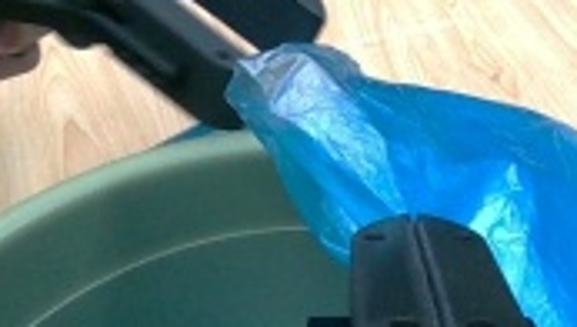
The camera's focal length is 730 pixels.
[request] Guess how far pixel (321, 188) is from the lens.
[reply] 15.1 centimetres.
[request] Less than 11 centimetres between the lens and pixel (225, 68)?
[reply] No.
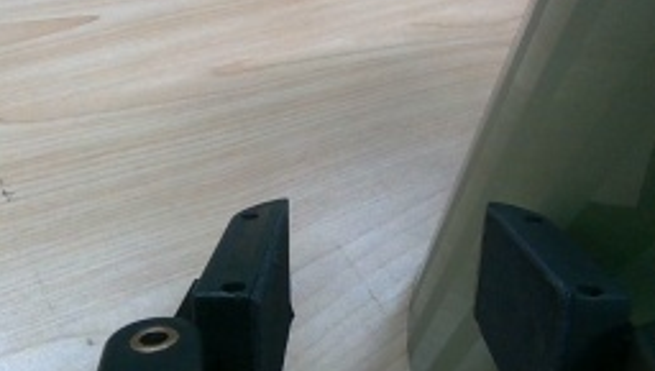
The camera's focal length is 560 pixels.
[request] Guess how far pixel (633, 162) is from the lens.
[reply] 8.2 centimetres.
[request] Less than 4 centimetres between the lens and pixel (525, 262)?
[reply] No.
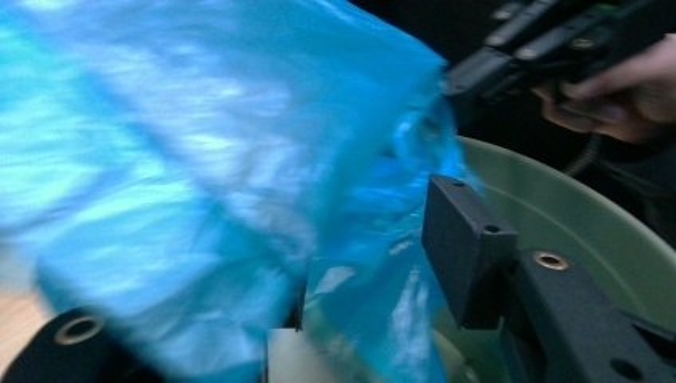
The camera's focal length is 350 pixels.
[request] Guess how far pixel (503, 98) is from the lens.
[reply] 17.3 centimetres.
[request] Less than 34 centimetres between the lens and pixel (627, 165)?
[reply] Yes.
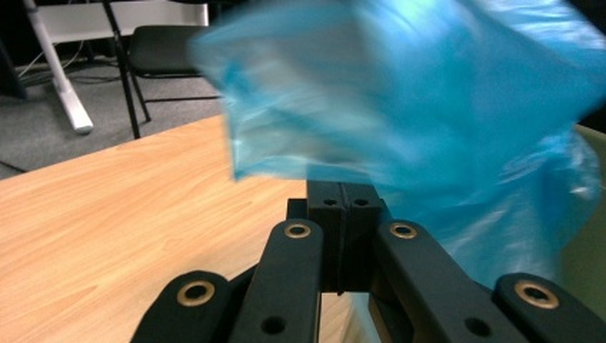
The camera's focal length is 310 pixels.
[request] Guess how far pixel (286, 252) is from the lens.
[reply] 6.6 centimetres.
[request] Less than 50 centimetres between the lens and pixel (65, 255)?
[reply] Yes.
